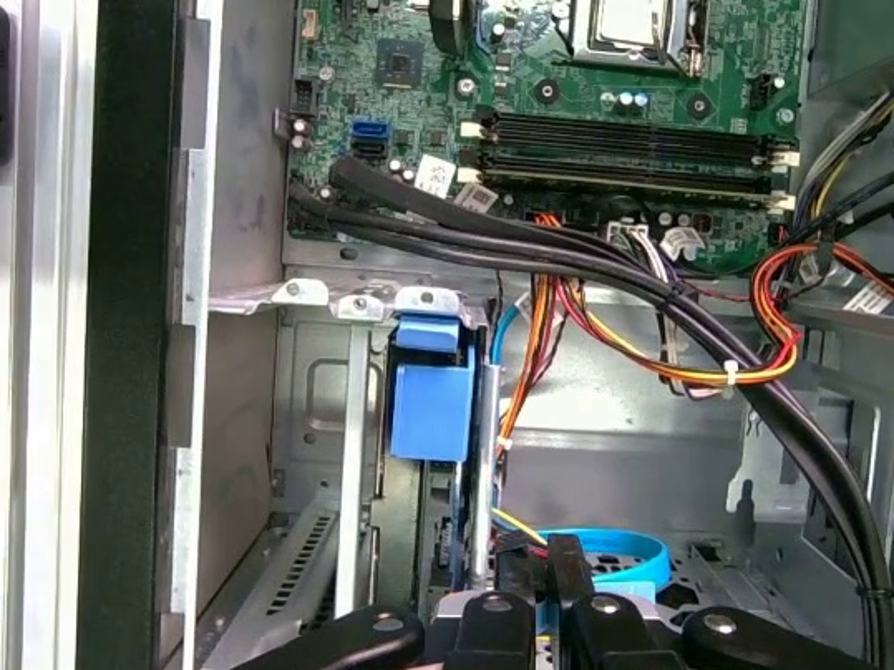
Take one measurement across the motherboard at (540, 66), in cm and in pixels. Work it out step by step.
Actual size ≈ 24.5 cm
Opposite edges: (296, 50), (801, 85)
Size in the image = √((801 - 296)² + (85 - 50)²) = 506 px
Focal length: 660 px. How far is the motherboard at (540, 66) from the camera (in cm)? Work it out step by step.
Depth = focal length · actual size / size in the image = 660 · 24.5 / 506 = 32.0 cm
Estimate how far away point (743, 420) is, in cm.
28.6
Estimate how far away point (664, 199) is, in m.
0.306
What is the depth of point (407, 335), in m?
0.174
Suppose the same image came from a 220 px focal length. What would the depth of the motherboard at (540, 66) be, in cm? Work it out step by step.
Depth = focal length · actual size / size in the image = 220 · 24.5 / 506 = 10.7 cm
